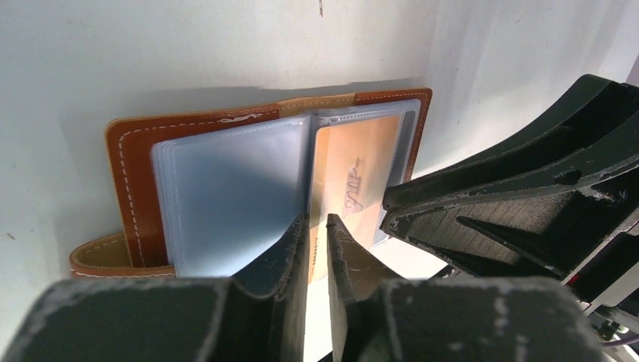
Distance from the claw tips to the tan-orange credit card @ <356, 145> is estimated at 39 mm.
